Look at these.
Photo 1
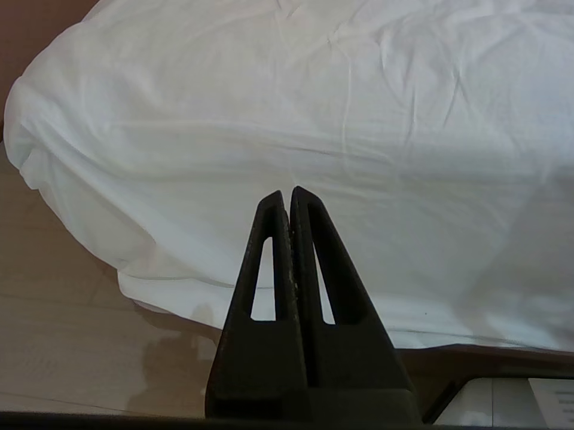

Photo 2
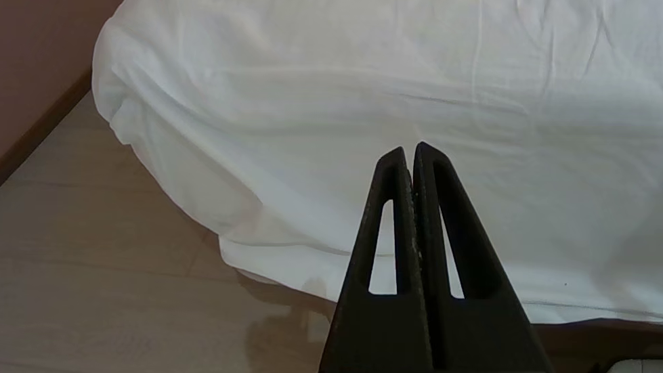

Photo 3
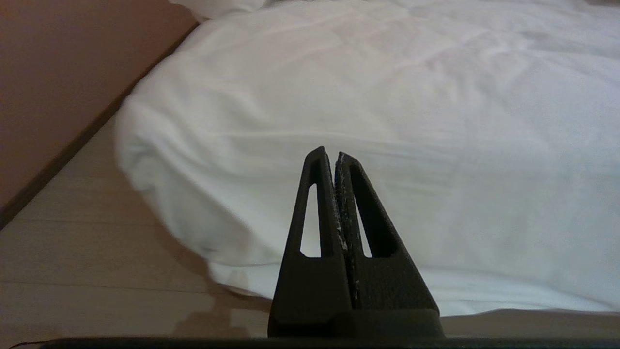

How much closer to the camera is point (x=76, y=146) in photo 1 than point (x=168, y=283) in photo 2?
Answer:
53.4 cm.
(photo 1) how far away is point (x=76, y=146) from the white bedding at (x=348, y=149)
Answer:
25.8 cm.
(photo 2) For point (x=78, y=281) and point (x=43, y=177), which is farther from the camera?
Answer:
Point (x=43, y=177).
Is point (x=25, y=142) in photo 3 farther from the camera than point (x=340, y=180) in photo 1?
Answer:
Yes.
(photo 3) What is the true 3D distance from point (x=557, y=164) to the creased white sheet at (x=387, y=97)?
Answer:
18.5 cm.
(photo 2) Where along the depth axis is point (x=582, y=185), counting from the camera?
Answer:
34.7 cm.
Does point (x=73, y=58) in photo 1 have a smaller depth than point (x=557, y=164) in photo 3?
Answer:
No.
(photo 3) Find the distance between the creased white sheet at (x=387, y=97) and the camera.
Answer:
34.9 cm.
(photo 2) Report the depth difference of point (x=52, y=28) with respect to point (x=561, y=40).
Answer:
92.7 cm.
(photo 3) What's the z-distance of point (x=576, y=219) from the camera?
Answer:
35.4 cm.
